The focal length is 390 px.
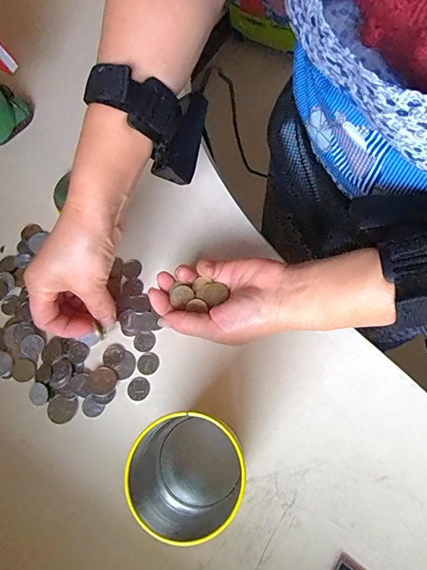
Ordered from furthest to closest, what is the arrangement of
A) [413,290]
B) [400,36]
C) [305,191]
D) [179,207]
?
[305,191], [179,207], [413,290], [400,36]

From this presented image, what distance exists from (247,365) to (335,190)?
0.206 metres

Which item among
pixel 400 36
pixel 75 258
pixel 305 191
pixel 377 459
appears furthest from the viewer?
pixel 305 191

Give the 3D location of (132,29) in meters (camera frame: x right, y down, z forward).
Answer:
(-0.052, -0.162, 0.250)

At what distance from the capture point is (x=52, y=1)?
1.670 ft

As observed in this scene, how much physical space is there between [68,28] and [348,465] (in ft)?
1.929

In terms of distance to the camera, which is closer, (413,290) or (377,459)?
(413,290)

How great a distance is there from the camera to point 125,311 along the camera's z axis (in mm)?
356

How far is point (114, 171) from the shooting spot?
0.894 ft

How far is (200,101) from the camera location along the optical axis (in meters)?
0.322

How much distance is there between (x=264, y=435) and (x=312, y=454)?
0.133 feet

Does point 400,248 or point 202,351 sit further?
point 202,351

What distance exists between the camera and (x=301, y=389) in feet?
1.087

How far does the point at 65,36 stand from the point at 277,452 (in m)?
0.543

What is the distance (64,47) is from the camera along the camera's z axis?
1.610 feet

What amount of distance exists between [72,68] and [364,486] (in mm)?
528

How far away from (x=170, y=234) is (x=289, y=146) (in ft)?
0.580

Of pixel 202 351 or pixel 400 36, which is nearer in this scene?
pixel 400 36

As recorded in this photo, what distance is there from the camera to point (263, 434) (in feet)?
1.048

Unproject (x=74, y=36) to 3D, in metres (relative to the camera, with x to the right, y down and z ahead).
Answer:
(-0.176, -0.313, 0.496)

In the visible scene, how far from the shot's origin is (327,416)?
0.325 meters

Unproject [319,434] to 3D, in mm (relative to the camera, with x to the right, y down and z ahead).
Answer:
(86, 122, 320)

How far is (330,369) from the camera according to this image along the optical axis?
1.105 feet
